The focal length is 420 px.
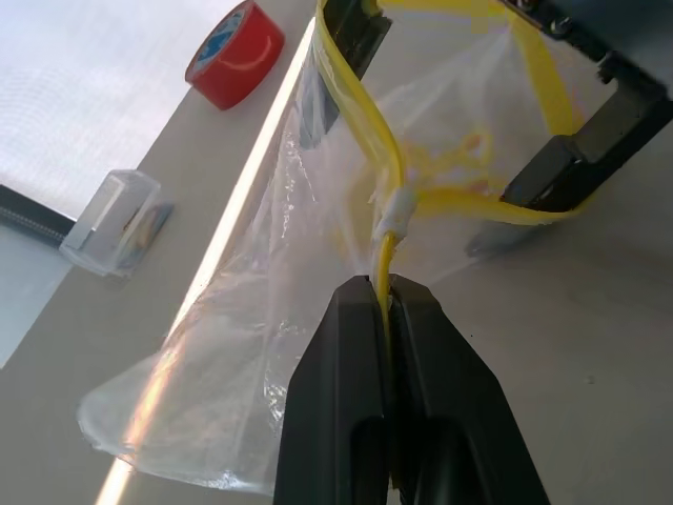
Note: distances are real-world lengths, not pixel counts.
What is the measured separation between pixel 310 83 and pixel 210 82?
343mm

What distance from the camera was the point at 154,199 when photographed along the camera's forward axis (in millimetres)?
397

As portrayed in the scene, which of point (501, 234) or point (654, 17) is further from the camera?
point (501, 234)

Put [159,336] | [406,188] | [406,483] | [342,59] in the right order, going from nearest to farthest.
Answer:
[406,483] → [406,188] → [342,59] → [159,336]

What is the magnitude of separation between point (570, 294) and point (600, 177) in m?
0.037

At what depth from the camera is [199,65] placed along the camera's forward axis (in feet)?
1.443

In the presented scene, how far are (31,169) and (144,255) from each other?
1.533 ft

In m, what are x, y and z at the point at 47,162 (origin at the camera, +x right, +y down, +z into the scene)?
(-0.496, -0.161, 0.705)

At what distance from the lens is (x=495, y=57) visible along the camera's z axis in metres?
0.193

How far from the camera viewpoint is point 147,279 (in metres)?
0.368

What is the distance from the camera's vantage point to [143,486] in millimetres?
226

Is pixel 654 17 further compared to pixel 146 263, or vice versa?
pixel 146 263

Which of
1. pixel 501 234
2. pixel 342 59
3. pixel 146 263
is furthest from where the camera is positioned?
pixel 146 263

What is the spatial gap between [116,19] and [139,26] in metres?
0.037

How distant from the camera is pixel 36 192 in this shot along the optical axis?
70.6cm

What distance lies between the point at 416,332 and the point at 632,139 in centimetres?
8.6

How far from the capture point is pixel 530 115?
0.543 ft

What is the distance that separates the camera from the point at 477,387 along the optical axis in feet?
0.211

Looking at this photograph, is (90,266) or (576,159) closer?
(576,159)

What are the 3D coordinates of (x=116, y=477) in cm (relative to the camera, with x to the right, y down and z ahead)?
(-13.3, 13.4, 24.9)

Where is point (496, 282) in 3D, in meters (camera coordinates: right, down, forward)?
(0.058, 0.010, 0.150)

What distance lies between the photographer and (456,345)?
0.229ft

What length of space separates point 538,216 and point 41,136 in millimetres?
815
